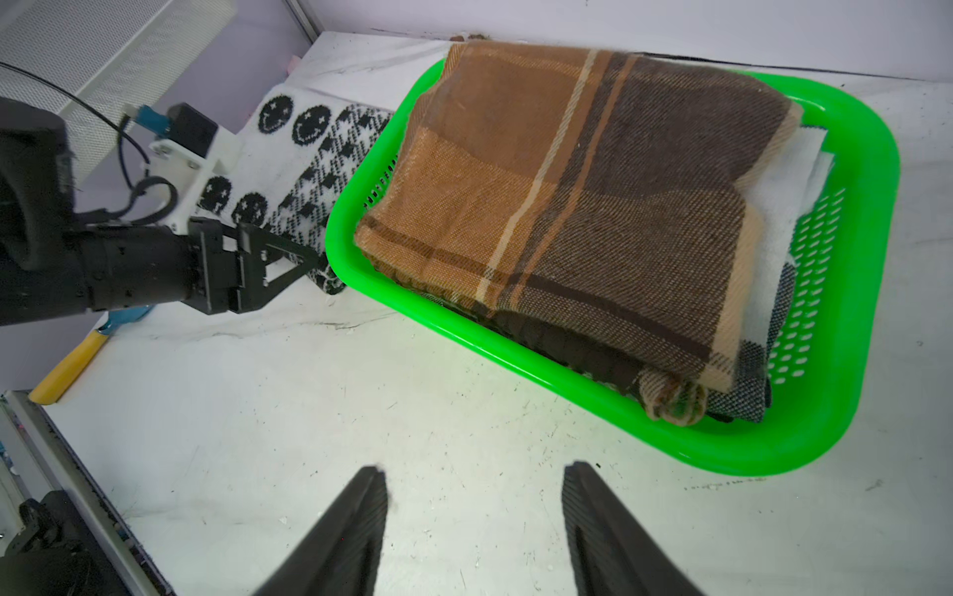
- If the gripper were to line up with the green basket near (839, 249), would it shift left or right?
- Right.
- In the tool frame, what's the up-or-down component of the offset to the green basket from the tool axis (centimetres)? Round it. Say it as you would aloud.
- Up: two centimetres.
